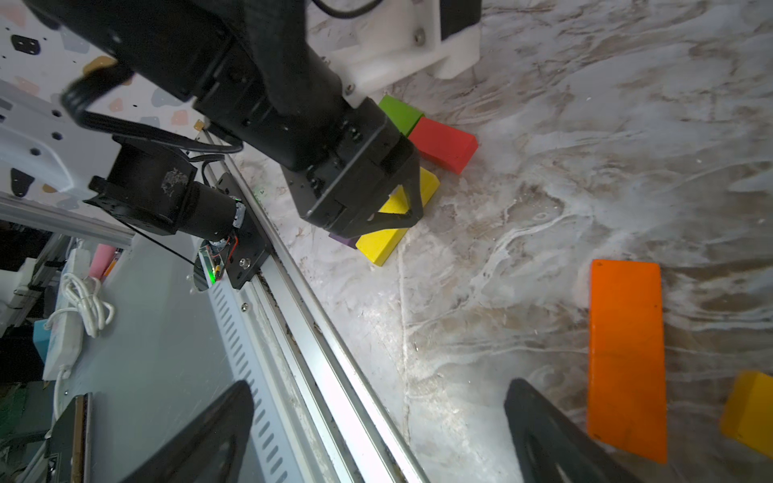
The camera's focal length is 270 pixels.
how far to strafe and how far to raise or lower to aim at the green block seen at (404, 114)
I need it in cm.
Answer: Right by 2.1 cm and up by 7.1 cm.
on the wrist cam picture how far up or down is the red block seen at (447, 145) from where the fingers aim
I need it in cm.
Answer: Up by 5.2 cm.
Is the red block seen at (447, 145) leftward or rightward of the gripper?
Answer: Right.
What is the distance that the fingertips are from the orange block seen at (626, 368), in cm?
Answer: 13.2 cm.
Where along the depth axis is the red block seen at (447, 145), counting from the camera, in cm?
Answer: 23.3 cm.
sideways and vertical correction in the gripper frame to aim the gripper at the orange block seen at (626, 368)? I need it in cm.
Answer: Right by 12.4 cm and down by 2.8 cm.
